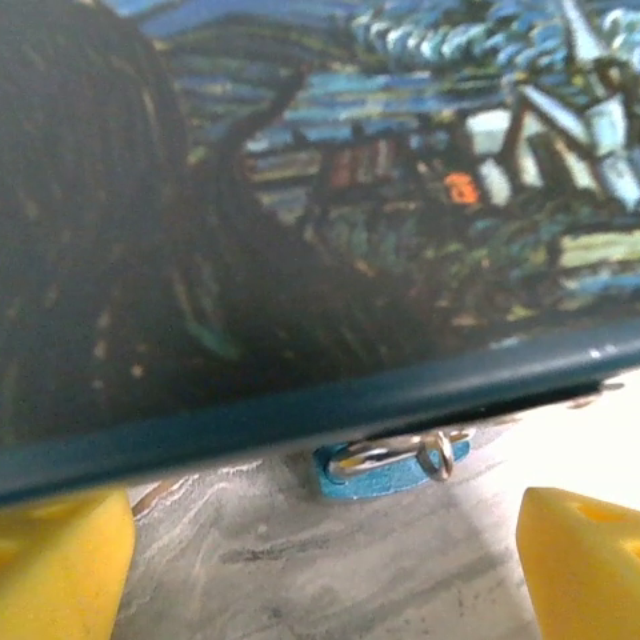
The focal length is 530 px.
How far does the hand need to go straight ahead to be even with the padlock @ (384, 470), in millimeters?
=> approximately 7 millimeters
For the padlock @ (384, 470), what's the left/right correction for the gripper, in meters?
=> right by 0.011 meters
